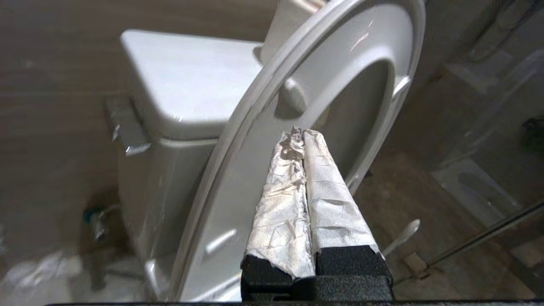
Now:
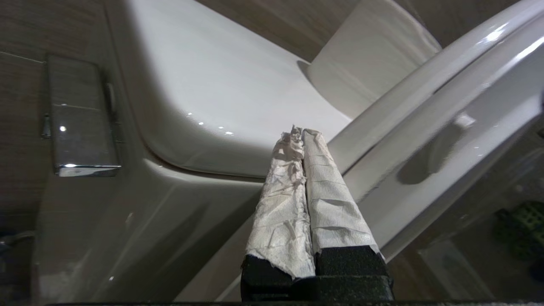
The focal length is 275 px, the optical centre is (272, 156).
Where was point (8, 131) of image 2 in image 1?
[86, 140]
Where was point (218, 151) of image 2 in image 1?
[194, 128]
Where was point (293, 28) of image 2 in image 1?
[258, 13]
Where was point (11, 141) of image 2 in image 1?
[89, 146]
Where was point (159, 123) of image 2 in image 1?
[160, 121]
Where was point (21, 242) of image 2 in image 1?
[112, 213]
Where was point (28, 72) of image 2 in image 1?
[87, 100]
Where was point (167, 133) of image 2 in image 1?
[165, 125]
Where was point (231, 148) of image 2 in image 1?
[200, 125]
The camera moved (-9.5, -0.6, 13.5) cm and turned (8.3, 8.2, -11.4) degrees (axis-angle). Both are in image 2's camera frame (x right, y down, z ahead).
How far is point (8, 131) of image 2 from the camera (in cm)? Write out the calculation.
In image 1: (86, 140)
Lens distortion: small
With the camera's turn undone = (86, 140) rotated by (-8.3, -8.2, 11.4) degrees = (28, 135)
Disparity in x = 28 - 8 = 20 px
Pixels from centre = 28 - 272 = -244 px
Depth = (focal length * move right - pixels from centre * move ahead) / disparity = (275 * (-9.5) - (-244) * 13.5) / 20 = (-2612.5 - (-3294)) / 20 = 681.5 / 20 = 34.1 cm
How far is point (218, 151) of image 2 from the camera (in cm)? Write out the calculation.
In image 1: (194, 128)
Lens distortion: small
With the camera's turn undone = (194, 128) rotated by (-8.3, -8.2, 11.4) degrees = (154, 148)
Disparity in x = 154 - 218 = -64 px
Pixels from centre = 154 - 272 = -118 px
Depth = (focal length * move right - pixels from centre * move ahead) / disparity = (275 * (-9.5) - (-118) * 13.5) / (-64) = (-2612.5 - (-1593)) / (-64) = -1019.5 / (-64) = 15.9 cm
